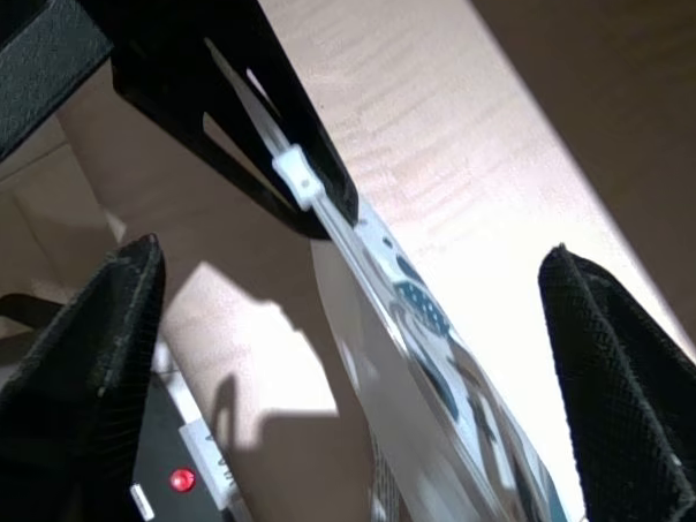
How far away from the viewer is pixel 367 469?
32.3 centimetres

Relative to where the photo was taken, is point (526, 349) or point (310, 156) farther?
point (526, 349)

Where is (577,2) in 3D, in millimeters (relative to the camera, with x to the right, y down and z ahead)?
(113, -128, 380)

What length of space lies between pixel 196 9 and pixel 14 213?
1113 mm

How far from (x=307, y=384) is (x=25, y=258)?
95.9cm

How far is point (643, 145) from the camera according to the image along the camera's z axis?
363 millimetres

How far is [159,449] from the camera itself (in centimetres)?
82.0

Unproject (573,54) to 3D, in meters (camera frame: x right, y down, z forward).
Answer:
(0.109, -0.101, 0.374)

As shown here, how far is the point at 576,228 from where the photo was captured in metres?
0.353

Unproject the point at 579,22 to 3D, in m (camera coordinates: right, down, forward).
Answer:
(0.113, -0.118, 0.378)

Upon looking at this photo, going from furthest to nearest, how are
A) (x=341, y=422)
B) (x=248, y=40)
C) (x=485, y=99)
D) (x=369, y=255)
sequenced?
1. (x=485, y=99)
2. (x=341, y=422)
3. (x=369, y=255)
4. (x=248, y=40)

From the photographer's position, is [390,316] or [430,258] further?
[430,258]

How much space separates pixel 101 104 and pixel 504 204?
201 millimetres

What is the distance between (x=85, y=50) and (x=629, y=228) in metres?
0.274

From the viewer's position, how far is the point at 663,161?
0.361m

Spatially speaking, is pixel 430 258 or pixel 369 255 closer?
pixel 369 255

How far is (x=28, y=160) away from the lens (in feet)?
3.909

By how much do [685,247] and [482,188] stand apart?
96 mm

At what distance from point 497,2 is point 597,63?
5.8cm

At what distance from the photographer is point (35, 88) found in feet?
0.483

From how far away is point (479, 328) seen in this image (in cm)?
33.8

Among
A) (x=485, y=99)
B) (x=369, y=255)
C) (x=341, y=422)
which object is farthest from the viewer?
(x=485, y=99)

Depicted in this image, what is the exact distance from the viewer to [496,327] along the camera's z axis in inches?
13.34
